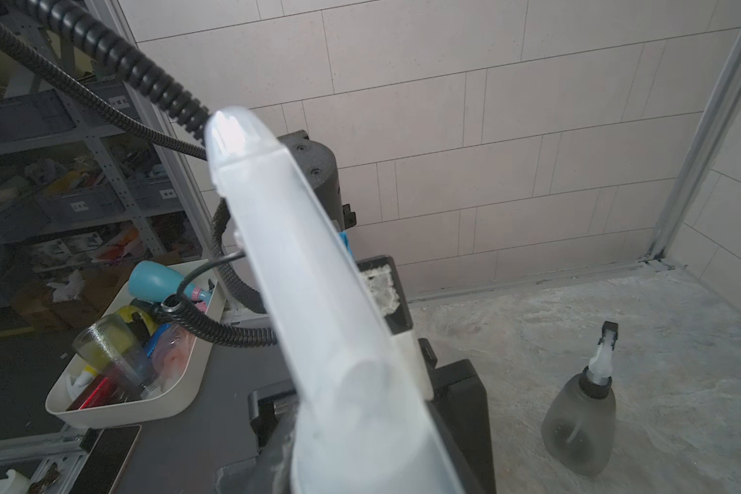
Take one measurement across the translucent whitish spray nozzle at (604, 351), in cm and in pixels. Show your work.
Actual span ≈ 7.4 cm
Edge pixels: (596, 383), (612, 322)
Span in pixels = √((612 - 596)² + (383 - 322)²) = 63 px
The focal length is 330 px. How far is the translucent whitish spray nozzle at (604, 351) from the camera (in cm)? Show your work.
Depth = focal length × actual span / span in pixels = 330 × 7.4 / 63 = 38.8 cm
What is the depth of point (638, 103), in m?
0.61
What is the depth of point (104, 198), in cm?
184.0
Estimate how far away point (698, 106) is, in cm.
62.1
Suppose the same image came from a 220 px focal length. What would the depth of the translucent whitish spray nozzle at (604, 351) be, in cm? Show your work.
Depth = focal length × actual span / span in pixels = 220 × 7.4 / 63 = 25.8 cm
